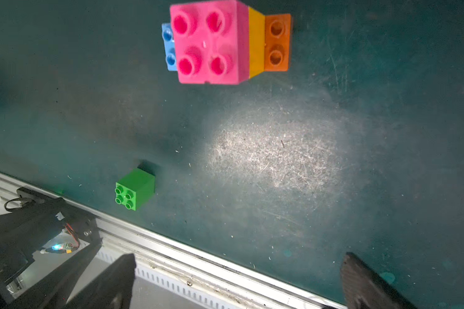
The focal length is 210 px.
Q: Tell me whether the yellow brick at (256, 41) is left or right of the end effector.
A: Right.
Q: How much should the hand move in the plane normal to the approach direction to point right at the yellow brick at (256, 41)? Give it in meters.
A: Right: 0.013 m and up: 0.085 m.
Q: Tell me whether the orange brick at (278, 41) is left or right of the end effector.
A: Right.
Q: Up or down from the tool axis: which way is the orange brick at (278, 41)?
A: Up.
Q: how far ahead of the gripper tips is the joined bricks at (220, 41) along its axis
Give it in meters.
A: About 0.041 m.
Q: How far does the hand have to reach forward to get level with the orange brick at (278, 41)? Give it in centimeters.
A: About 9.0 cm.
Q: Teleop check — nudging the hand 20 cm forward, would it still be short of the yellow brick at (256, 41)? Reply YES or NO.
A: NO.
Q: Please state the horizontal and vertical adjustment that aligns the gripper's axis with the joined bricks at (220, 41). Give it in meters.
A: Left: 0.005 m and up: 0.086 m.
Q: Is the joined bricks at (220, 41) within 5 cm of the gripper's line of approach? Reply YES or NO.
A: NO.
